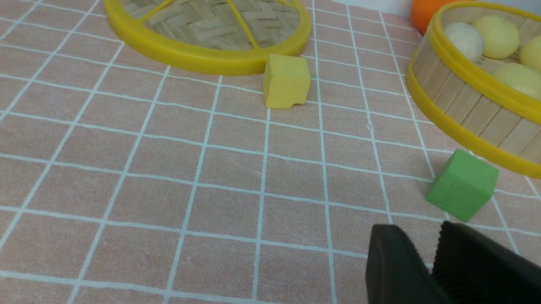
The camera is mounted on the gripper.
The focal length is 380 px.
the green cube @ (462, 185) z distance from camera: 29 centimeters
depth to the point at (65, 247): 23 centimeters
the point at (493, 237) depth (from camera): 30 centimeters
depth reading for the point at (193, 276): 24 centimeters
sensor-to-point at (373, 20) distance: 54 centimeters
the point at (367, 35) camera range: 50 centimeters
